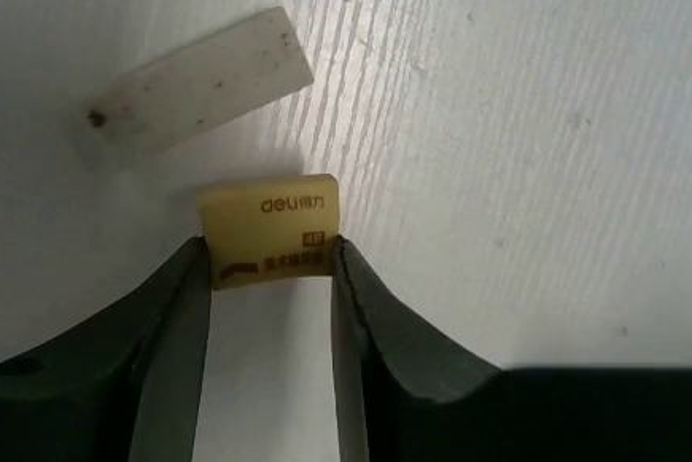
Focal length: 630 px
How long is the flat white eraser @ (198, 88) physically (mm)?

61 millimetres

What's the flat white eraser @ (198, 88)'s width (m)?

0.020 metres

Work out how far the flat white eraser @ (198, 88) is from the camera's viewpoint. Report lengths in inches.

5.9 inches

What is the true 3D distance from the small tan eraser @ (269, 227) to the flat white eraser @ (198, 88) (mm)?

38 millimetres

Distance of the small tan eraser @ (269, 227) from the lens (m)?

0.140 metres

